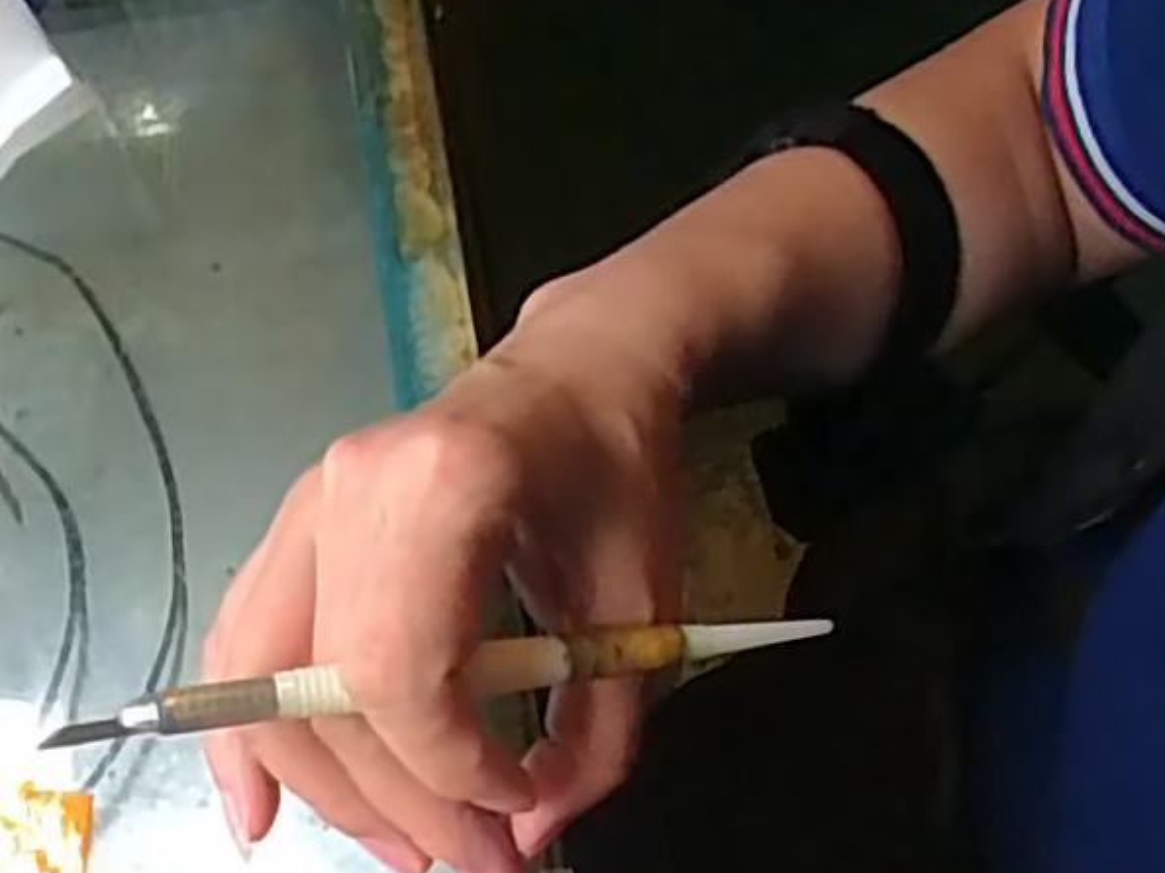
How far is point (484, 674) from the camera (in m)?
0.235
